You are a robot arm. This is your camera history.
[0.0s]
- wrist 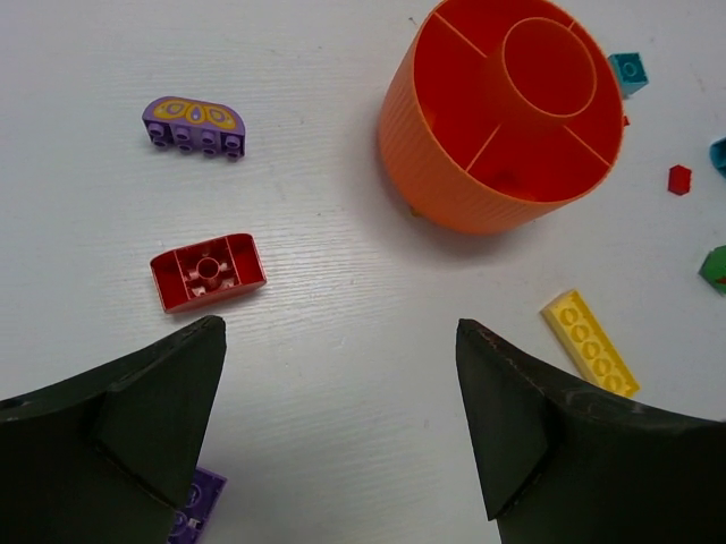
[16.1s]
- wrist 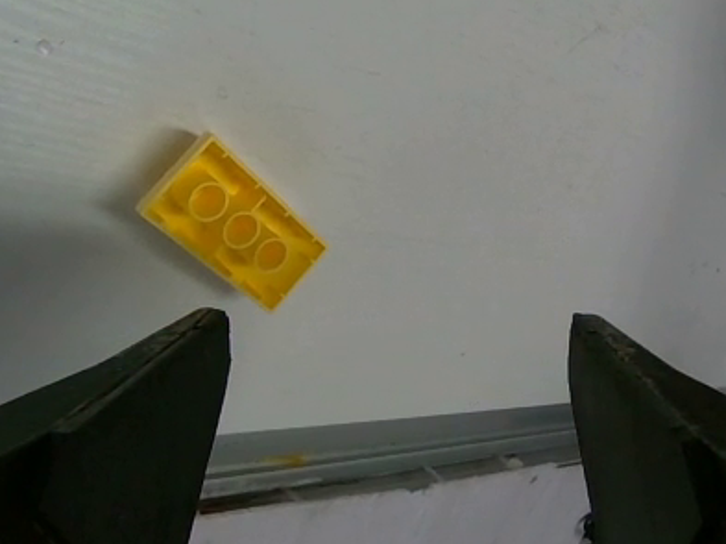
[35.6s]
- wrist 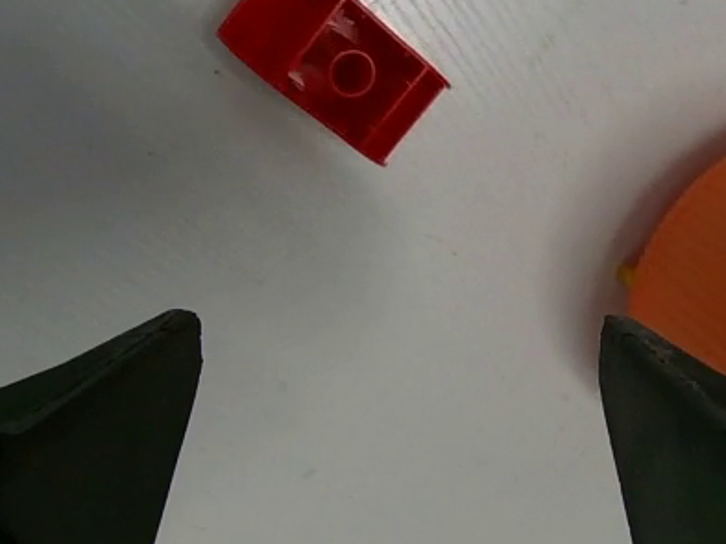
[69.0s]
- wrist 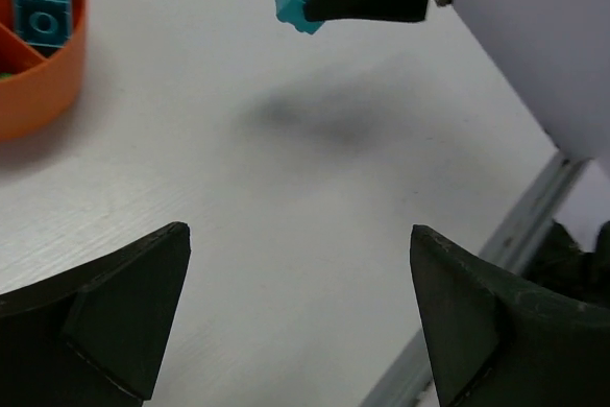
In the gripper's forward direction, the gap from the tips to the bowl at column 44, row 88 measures 5.0 inches.
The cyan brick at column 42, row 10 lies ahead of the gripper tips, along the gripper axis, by 7.1 inches.
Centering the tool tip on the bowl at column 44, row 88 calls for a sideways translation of 6.5 inches to the left.
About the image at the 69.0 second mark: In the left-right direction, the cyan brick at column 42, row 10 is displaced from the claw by 7.0 inches to the left.
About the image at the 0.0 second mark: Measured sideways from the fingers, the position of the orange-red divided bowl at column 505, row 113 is 3.6 inches to the right.
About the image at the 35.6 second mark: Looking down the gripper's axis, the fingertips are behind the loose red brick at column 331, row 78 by 3.0 inches.
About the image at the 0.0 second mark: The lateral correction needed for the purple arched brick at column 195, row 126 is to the left.
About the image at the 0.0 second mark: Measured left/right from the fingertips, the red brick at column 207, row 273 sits 3.3 inches to the left.
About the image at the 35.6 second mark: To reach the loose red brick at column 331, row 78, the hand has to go left.
